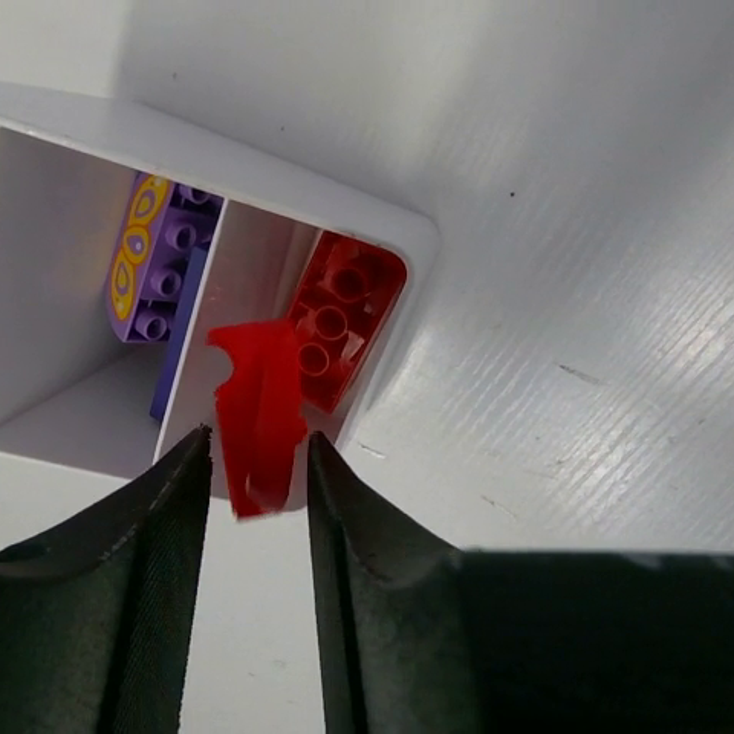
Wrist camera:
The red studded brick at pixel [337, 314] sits 6.4 centimetres from the gripper's fingertips.
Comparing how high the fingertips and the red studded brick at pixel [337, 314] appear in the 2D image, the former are lower.
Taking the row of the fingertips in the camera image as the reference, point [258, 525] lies below it.
